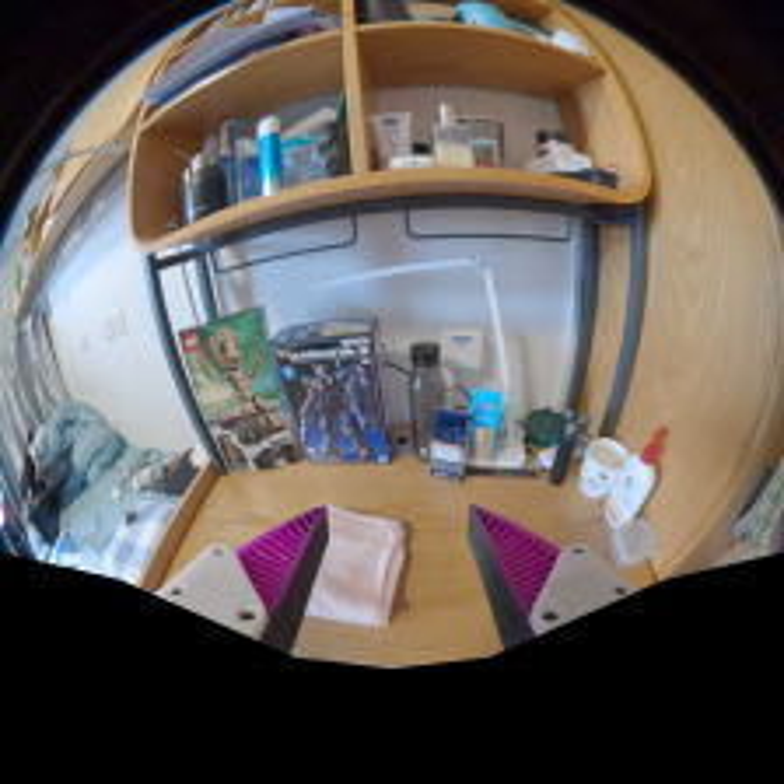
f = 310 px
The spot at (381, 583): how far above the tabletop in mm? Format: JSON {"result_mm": 15}
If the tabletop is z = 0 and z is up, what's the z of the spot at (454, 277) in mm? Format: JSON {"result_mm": 362}
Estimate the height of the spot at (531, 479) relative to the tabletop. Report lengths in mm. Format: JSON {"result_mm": 0}
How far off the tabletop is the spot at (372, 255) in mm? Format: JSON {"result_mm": 422}
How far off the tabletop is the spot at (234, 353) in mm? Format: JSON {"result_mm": 291}
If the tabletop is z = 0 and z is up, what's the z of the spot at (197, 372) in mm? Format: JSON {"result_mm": 272}
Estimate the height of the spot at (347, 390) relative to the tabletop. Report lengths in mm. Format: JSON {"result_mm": 200}
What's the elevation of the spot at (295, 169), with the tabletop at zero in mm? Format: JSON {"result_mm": 594}
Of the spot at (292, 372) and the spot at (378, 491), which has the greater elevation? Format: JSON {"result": "spot at (292, 372)"}
